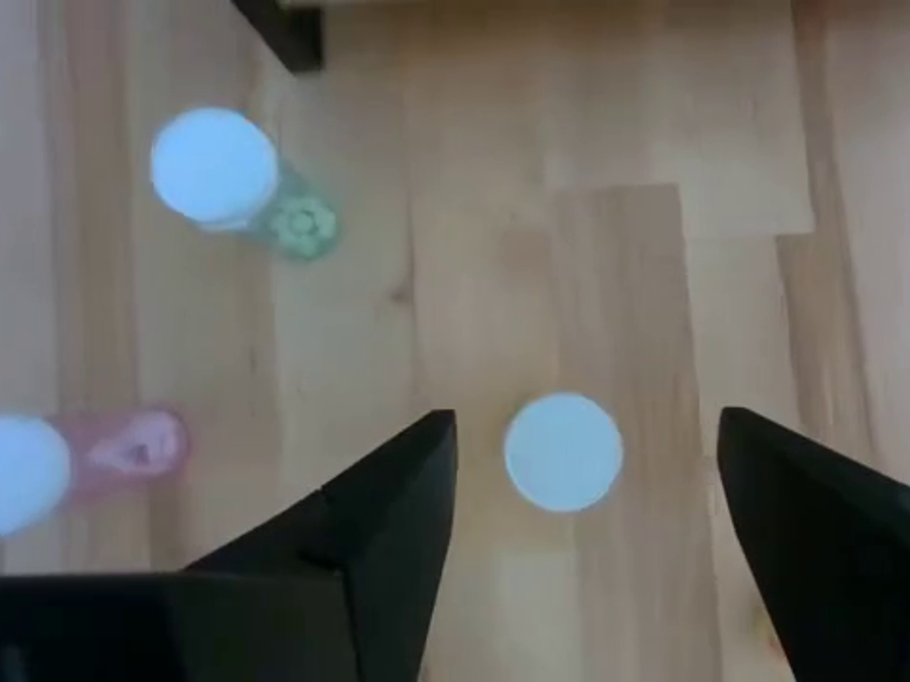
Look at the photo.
Depth aside, aligning with the white-capped bottle @ (x=565, y=453) needs a move of 1 centimetre to the left and 2 centimetres down.
Before approaching the greenish bottle @ (x=215, y=167), the arm must first move 8 centimetres to the left and 4 centimetres up.
The greenish bottle @ (x=215, y=167) sits 14 centimetres from the camera.
The white-capped bottle @ (x=565, y=453) sits 14 centimetres from the camera.
